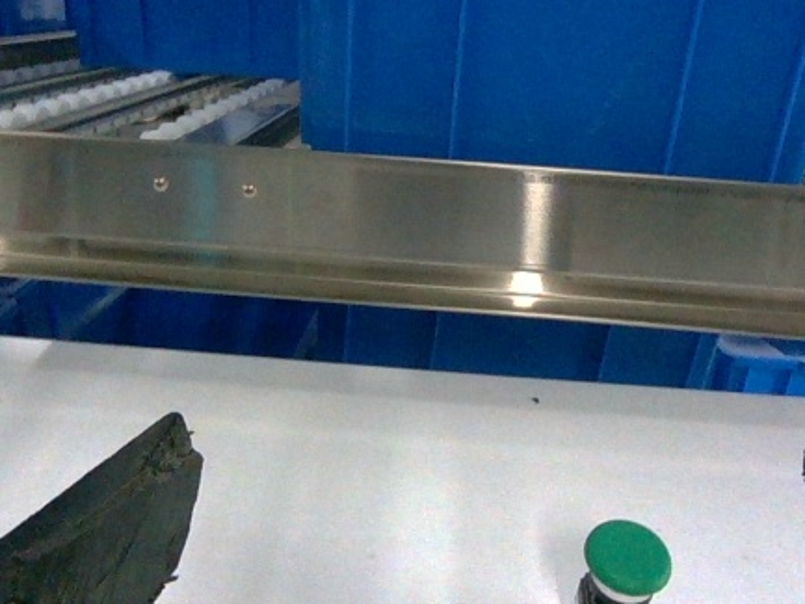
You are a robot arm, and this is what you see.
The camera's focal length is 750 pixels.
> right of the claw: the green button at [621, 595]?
Yes.
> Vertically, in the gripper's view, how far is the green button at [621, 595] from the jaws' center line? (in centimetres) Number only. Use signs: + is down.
21.2
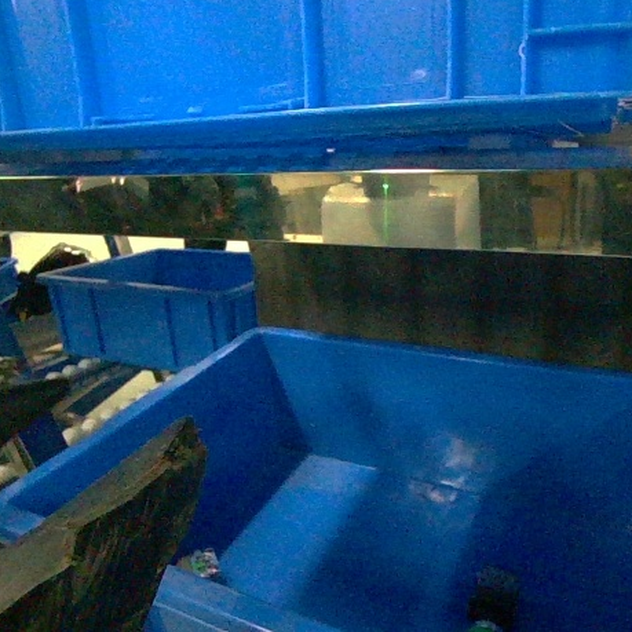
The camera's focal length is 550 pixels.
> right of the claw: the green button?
Yes.
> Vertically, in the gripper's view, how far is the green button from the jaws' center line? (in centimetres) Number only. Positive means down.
36.3
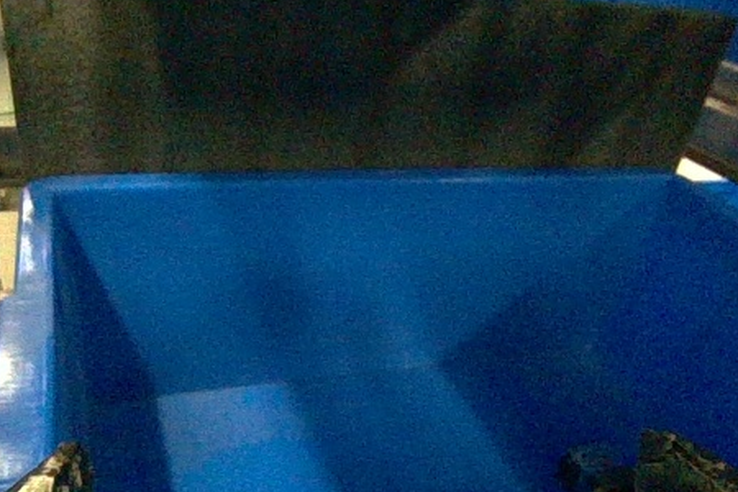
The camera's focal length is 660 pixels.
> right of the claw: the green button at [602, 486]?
Yes.
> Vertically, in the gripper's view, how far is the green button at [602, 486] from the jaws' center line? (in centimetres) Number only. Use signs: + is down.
23.5
